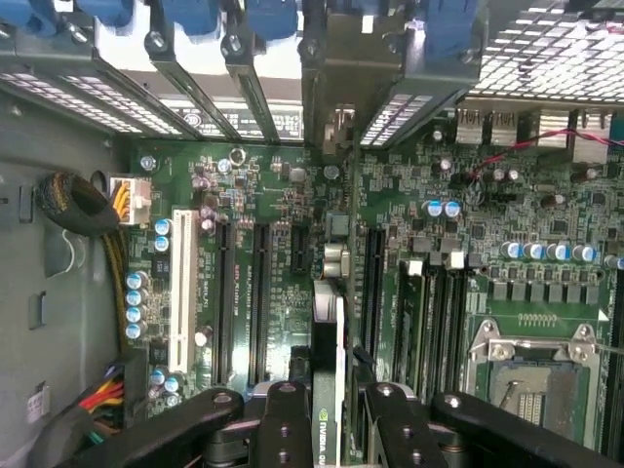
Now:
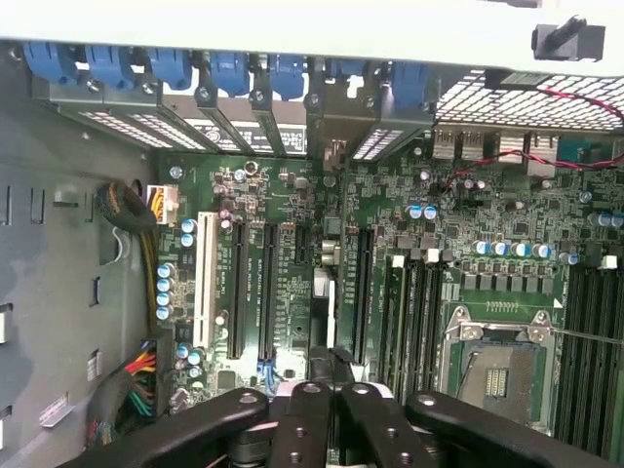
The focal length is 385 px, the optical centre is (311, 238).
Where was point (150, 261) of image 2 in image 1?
[118, 270]
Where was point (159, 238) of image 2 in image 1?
[129, 242]
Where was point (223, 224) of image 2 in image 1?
[204, 224]
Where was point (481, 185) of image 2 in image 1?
[513, 176]
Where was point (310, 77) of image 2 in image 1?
[306, 17]
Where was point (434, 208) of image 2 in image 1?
[457, 203]
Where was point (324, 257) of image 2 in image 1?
[328, 265]
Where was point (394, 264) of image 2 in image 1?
[410, 271]
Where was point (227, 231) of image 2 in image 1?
[210, 233]
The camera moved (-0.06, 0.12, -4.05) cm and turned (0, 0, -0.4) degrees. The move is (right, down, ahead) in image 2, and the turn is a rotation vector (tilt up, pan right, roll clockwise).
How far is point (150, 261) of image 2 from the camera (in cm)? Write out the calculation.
In image 1: (118, 270)
Lens distortion: small
With the camera's turn undone = (118, 270) rotated by (0, 0, 0.4) degrees = (118, 269)
Disparity in x = 118 - 150 = -32 px
Pixels from centre = 118 - 311 = -193 px
Depth = (focal length * move right - pixels from centre * move ahead) / disparity = (385 * (-0.06) - (-193) * (-4.05)) / (-32) = (-23.1 - 781.65) / (-32) = -804.75 / (-32) = 25.1 cm
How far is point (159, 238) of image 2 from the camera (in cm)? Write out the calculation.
In image 1: (129, 242)
Lens distortion: small
With the camera's turn undone = (129, 242) rotated by (0, 0, 0.4) degrees = (129, 241)
Disparity in x = 129 - 159 = -30 px
Pixels from centre = 129 - 311 = -182 px
Depth = (focal length * move right - pixels from centre * move ahead) / disparity = (385 * (-0.06) - (-182) * (-4.05)) / (-30) = (-23.1 - 737.1) / (-30) = -760.2 / (-30) = 25.3 cm
